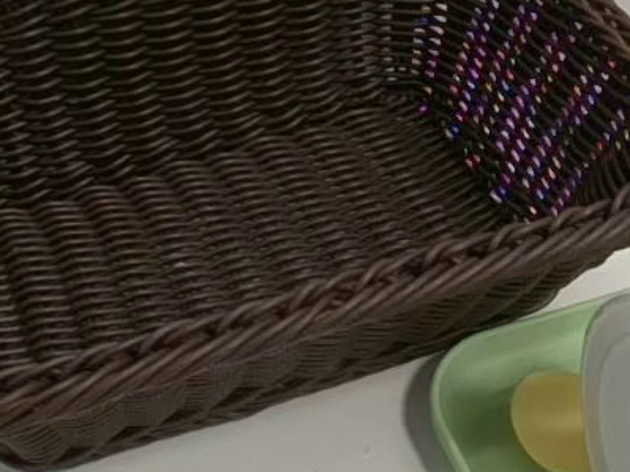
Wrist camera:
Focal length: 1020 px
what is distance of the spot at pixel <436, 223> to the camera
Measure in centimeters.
44.3
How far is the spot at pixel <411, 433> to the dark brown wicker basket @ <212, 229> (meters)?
0.122
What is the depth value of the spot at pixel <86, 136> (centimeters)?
44.3
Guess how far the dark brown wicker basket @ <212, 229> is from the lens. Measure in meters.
0.438
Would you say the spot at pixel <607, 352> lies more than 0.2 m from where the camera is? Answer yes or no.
Yes
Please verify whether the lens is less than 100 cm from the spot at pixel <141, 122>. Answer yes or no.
Yes
